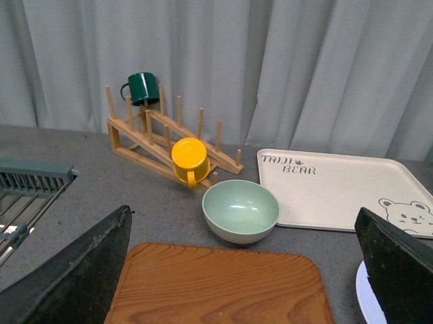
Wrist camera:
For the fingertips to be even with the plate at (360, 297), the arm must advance 0.147 meters.
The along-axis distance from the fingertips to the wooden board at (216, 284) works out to 0.172 meters.
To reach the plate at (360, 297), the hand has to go right.
